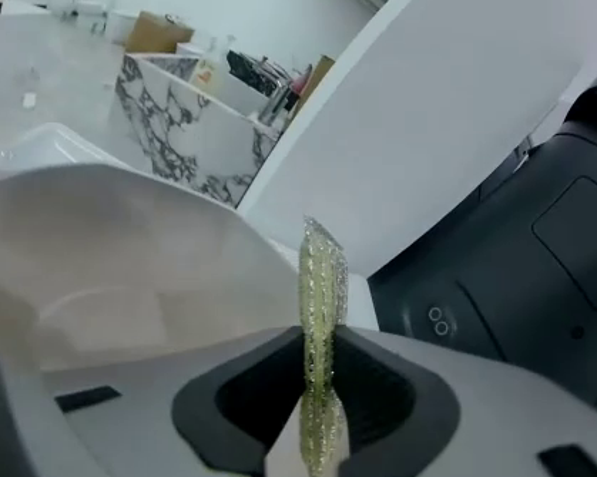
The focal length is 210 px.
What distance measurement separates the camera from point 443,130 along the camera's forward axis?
197mm

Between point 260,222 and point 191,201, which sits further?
point 260,222

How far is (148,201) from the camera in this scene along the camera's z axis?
16.0 cm

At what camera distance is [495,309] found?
8.78 inches

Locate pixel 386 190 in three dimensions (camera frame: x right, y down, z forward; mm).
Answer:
(110, -60, 251)

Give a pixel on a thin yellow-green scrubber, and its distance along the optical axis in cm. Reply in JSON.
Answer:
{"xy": [319, 315], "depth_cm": 10.0}

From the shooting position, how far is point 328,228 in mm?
291

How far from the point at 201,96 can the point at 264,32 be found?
3.620 meters

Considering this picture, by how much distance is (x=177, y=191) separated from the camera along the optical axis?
0.550 ft

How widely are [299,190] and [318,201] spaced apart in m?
0.028

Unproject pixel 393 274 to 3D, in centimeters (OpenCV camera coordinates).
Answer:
(18.8, 7.3, 40.2)

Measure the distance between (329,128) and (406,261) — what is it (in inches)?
11.94

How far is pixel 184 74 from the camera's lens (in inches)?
25.01

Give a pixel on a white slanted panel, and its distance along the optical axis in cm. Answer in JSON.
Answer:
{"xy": [470, 76], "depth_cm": 15.2}

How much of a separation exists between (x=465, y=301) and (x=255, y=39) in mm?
4150

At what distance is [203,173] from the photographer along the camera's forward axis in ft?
1.862

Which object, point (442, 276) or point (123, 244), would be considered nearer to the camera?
point (123, 244)

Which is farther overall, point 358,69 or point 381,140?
point 381,140

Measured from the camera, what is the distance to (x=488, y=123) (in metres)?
0.183
